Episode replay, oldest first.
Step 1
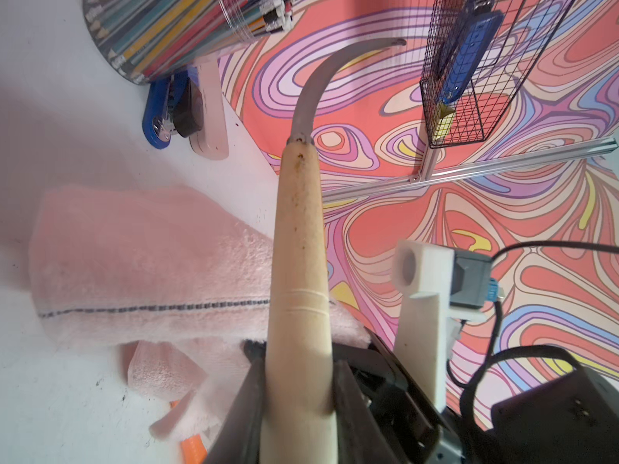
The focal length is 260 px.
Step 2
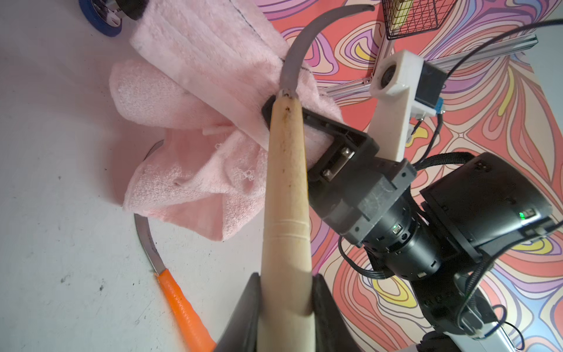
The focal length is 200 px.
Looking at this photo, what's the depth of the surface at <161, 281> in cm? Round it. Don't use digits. twenty-three centimetres
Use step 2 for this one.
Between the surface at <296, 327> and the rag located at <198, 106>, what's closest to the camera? the surface at <296, 327>
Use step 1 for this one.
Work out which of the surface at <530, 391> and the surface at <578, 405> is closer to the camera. the surface at <578, 405>
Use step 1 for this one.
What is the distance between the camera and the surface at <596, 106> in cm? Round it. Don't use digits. sixty-nine centimetres
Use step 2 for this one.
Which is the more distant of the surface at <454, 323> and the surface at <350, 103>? the surface at <350, 103>
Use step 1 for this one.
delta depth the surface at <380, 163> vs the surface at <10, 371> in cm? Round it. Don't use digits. sixty-seven centimetres
